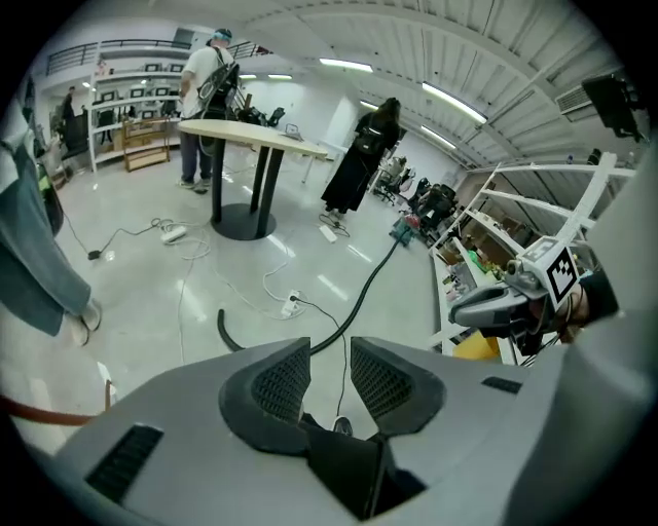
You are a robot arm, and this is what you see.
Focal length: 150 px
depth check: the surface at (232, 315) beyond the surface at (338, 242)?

No.

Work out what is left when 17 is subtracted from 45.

Subtracting 17 from 45 leaves 28.

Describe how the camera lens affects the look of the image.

The image has strong fisheye distortion, with dark, rounded corners.

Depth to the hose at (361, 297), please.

1.17m.

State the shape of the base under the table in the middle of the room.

A flat, round disc

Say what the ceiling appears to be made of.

The ceiling appears to be made of corrugated metal panels.

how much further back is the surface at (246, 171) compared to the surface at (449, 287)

0.53m.

